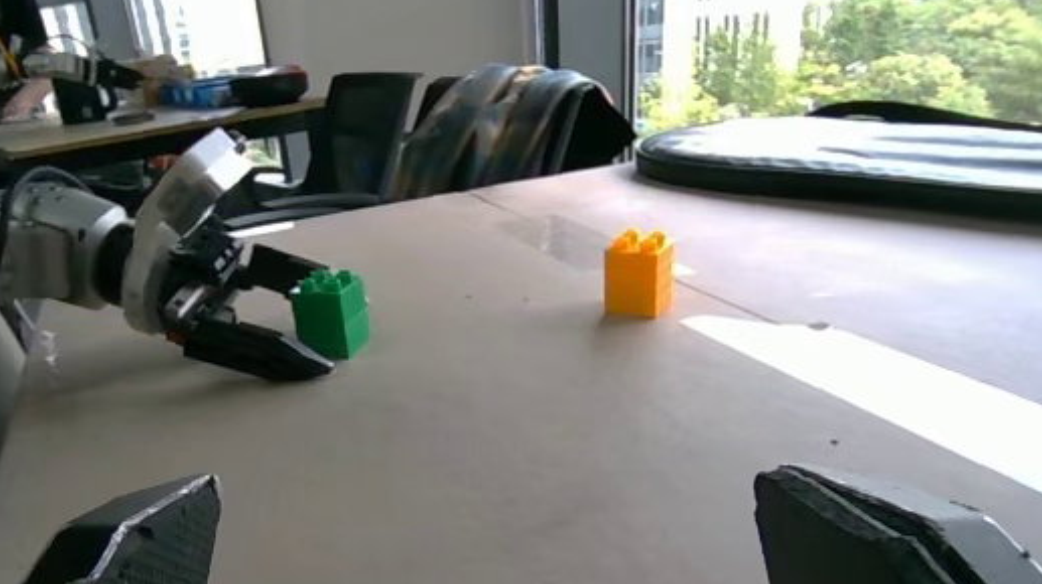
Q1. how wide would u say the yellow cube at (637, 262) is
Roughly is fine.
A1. Approximately 0.04 meters.

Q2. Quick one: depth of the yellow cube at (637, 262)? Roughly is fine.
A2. 0.43 meters or so.

